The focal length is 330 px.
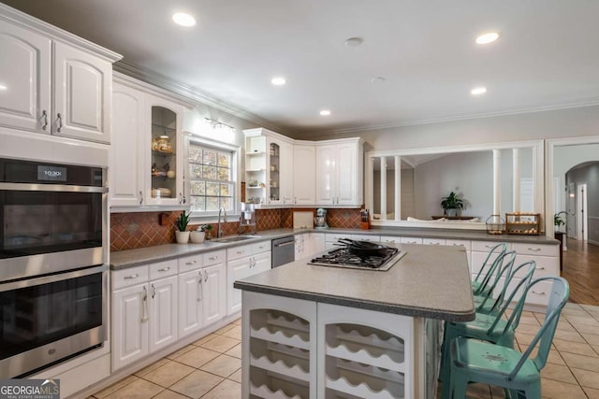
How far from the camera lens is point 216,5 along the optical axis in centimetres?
215

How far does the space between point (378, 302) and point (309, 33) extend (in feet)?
6.78

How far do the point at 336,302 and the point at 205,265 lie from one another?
2.02m

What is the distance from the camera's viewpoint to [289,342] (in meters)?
1.62

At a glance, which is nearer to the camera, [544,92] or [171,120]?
[171,120]

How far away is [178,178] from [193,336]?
1.54 meters

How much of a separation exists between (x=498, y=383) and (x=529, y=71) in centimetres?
302

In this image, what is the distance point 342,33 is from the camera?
2.50 meters

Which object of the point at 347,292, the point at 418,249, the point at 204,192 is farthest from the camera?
the point at 204,192

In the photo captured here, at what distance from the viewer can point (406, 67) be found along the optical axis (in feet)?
10.3

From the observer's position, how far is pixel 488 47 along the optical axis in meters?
2.71

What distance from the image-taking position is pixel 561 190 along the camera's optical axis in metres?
9.00

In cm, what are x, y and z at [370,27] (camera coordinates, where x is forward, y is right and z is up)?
(242, 53, 128)

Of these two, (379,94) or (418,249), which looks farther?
(379,94)

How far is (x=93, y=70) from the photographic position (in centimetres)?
224

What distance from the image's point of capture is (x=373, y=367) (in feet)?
5.05

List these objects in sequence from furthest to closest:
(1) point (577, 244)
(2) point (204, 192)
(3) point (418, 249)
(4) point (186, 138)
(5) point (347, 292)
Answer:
(1) point (577, 244) → (2) point (204, 192) → (4) point (186, 138) → (3) point (418, 249) → (5) point (347, 292)

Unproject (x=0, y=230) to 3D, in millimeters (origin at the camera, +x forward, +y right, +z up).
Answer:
(1740, -1601, -165)

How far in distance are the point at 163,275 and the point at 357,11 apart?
8.27ft

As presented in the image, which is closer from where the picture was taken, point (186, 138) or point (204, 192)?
point (186, 138)

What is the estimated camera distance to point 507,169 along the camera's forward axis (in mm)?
4961

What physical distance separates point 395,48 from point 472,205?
3.94 meters

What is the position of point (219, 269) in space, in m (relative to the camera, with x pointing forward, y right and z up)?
(3.35, -0.82, -0.72)
